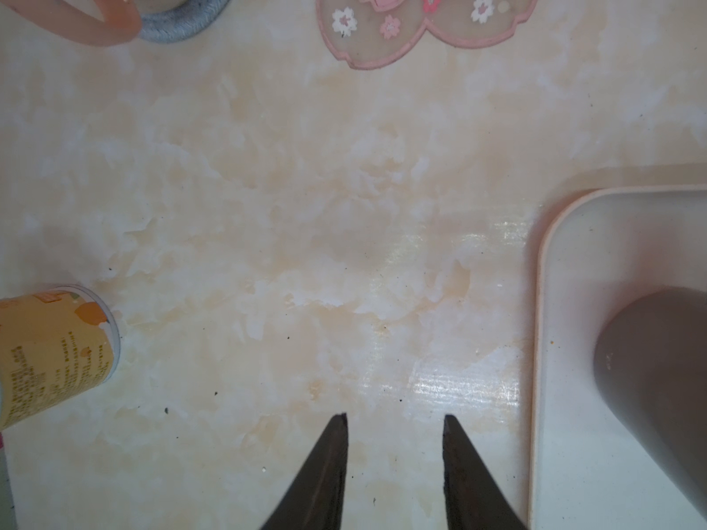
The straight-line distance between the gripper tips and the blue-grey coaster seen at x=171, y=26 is 240 millimetres.
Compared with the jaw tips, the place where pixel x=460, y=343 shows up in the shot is higher.
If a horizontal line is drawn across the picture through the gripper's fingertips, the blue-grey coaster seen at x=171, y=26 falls above it.
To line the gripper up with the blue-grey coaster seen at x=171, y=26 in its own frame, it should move 133 millimetres left and 125 millimetres up.
